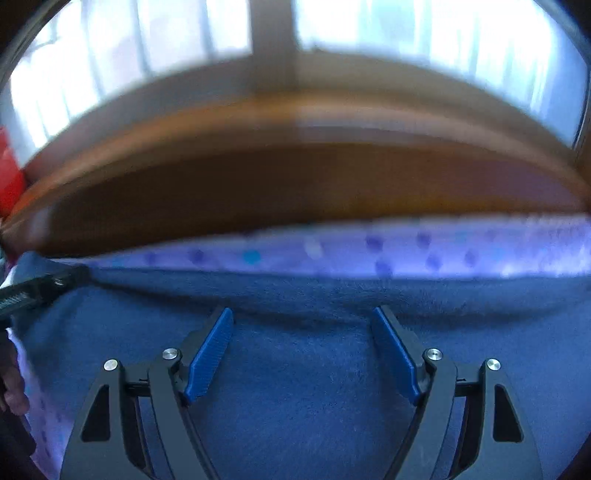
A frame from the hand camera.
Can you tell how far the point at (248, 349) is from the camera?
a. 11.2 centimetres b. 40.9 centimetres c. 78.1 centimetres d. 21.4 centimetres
a.

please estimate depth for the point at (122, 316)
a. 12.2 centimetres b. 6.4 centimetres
a.

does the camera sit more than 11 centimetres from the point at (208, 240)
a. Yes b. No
a.

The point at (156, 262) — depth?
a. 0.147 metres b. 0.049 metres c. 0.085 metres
a.

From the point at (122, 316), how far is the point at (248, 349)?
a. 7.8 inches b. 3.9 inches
b.

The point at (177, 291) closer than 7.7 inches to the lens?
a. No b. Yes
b.

